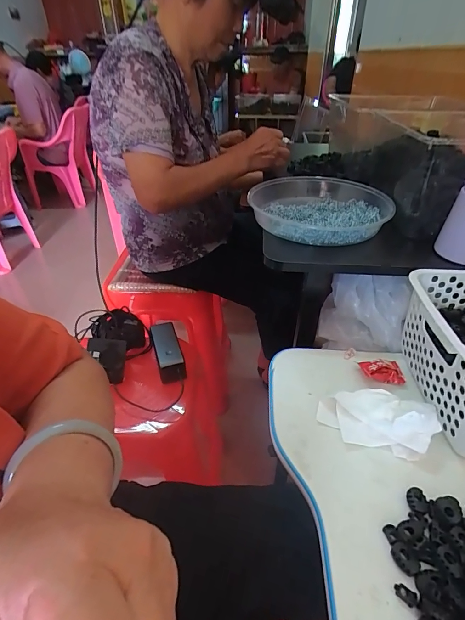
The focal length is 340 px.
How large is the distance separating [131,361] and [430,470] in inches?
22.19

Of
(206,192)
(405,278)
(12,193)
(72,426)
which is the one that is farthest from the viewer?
(12,193)

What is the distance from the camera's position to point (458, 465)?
1.124 feet

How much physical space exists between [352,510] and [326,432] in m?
0.080

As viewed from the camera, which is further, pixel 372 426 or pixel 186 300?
pixel 186 300

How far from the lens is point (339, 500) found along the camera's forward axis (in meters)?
0.317

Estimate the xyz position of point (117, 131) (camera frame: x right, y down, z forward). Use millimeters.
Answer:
(-232, -362, 684)

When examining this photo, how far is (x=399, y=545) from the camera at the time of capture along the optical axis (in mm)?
281

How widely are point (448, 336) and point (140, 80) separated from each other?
70.3 centimetres

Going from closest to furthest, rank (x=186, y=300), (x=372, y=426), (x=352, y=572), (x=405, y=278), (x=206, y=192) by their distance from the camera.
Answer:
(x=352, y=572)
(x=372, y=426)
(x=405, y=278)
(x=206, y=192)
(x=186, y=300)

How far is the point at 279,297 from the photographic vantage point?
0.916 metres

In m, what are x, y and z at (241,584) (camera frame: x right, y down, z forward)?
(0.011, 0.346, 0.425)

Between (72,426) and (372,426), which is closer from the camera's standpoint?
(72,426)

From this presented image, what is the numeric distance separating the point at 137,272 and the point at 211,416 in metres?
0.481

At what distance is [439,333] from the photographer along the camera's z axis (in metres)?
0.341

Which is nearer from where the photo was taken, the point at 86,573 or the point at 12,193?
the point at 86,573

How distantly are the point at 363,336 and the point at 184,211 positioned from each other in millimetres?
510

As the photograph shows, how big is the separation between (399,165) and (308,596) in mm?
761

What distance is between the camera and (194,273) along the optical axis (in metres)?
0.988

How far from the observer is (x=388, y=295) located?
0.496 metres

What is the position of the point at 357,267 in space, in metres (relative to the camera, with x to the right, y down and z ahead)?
(0.177, -0.060, 0.480)

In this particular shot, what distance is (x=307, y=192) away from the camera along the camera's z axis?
708 millimetres

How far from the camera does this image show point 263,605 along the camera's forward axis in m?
0.414
